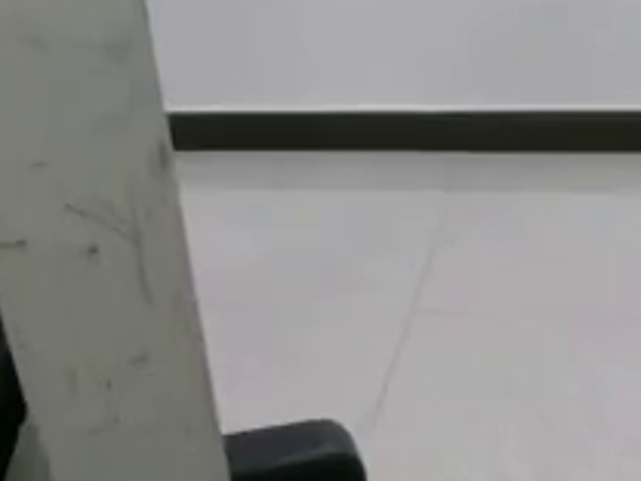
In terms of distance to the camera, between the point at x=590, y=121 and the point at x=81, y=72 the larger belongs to the point at x=590, y=121.
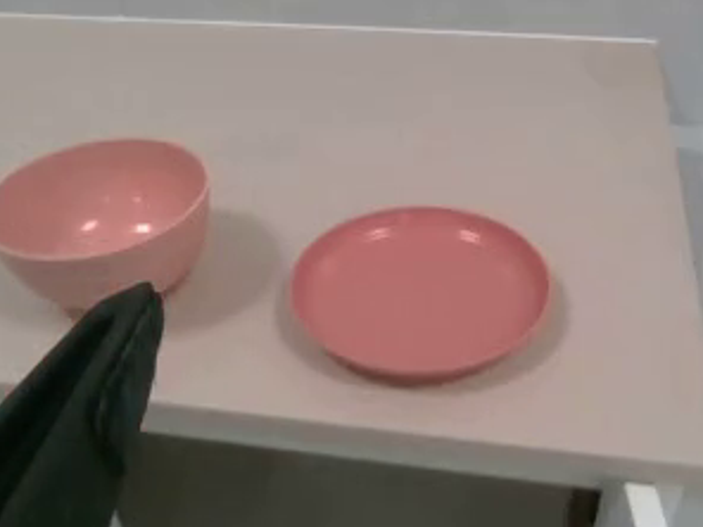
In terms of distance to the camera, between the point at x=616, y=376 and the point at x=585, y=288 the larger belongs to the point at x=585, y=288.
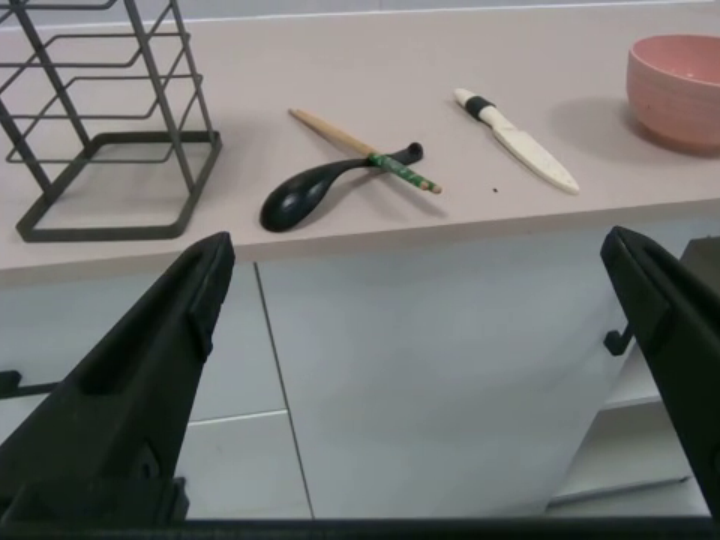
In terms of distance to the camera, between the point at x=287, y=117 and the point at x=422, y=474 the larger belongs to the point at x=422, y=474.
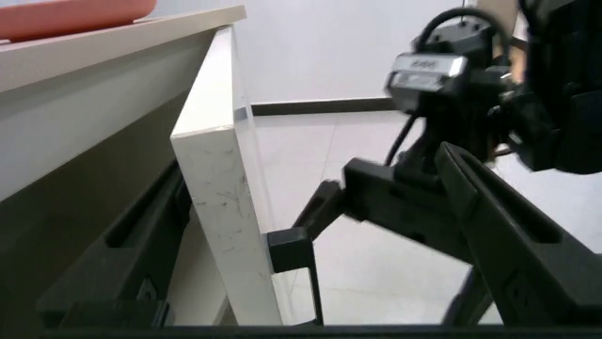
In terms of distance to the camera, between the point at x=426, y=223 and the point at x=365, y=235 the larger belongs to the point at x=365, y=235.
